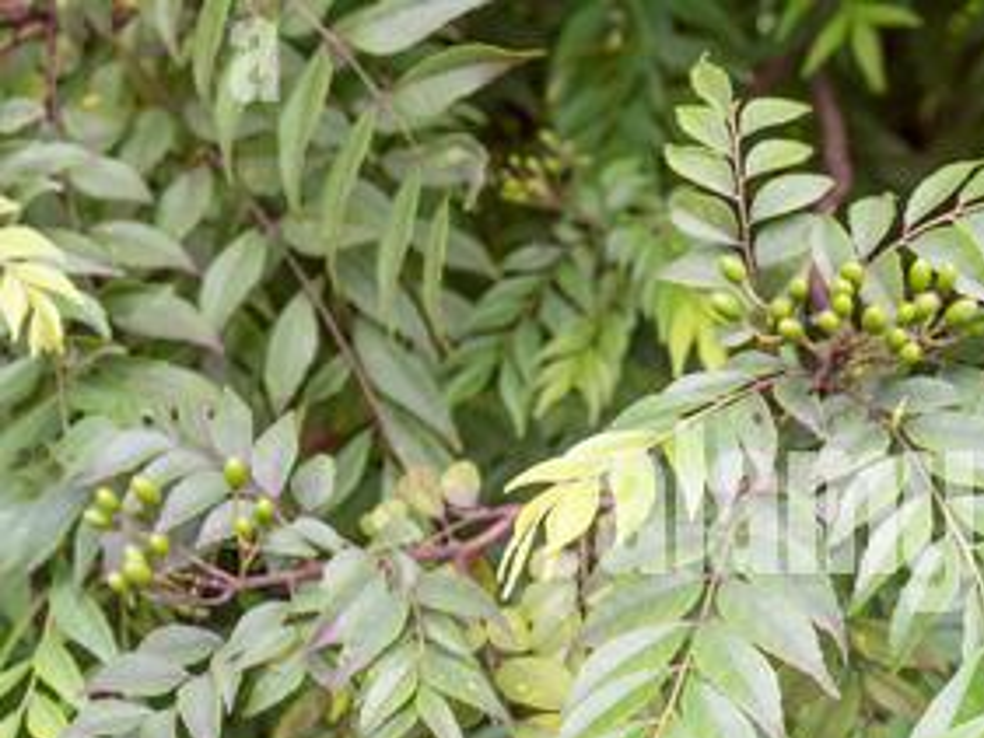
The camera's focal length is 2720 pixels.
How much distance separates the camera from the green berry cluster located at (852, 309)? approx. 63.3 centimetres
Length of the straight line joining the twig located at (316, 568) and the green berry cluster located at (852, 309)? approx. 14.8 centimetres
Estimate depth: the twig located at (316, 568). approx. 66.9 centimetres
